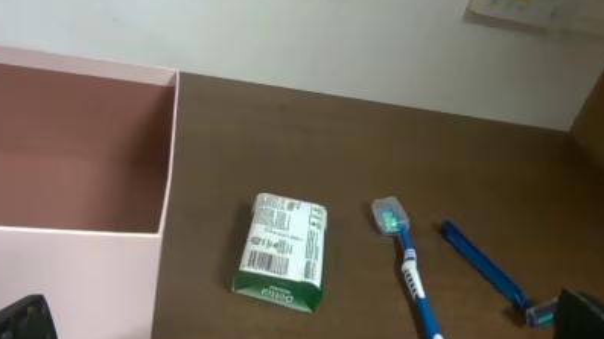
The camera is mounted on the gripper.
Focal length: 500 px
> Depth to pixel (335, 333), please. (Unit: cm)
32.1 cm
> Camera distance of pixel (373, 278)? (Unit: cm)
37.1 cm
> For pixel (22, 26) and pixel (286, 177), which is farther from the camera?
pixel (22, 26)
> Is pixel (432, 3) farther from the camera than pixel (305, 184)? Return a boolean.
true
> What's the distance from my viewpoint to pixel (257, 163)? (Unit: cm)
46.8 cm
